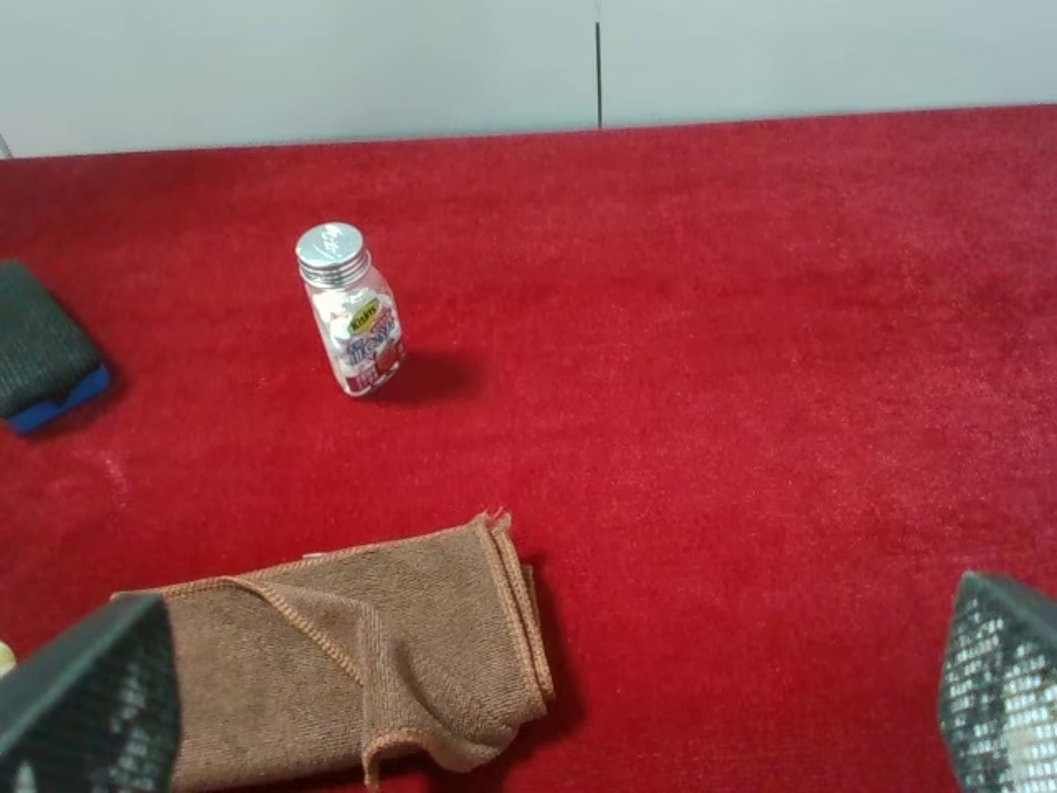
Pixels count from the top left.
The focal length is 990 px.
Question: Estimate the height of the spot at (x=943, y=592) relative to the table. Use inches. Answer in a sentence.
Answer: Its height is 0.0 inches.

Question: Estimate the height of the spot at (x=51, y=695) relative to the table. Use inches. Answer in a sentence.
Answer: It's 11.7 inches up.

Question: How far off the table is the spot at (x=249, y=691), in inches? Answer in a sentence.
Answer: It's 0.8 inches up.

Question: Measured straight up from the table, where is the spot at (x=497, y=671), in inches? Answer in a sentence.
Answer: Its height is 0.8 inches.

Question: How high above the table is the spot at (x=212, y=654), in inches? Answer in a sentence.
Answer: Its height is 0.9 inches.

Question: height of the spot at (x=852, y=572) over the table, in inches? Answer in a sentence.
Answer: Its height is 0.0 inches.

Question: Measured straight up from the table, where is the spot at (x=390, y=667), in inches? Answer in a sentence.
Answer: It's 1.7 inches up.

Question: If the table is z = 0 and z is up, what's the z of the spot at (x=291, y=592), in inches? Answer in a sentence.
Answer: It's 1.2 inches up.

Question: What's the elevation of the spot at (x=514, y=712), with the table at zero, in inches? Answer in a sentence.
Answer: Its height is 0.7 inches.

